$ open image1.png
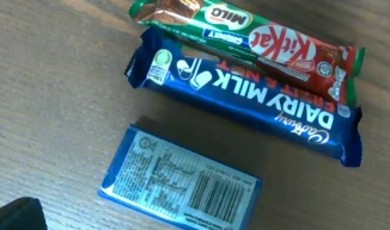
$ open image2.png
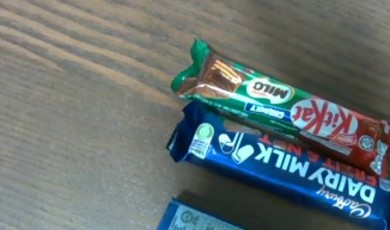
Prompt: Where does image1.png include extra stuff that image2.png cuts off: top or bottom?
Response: bottom

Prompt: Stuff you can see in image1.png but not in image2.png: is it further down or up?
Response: down

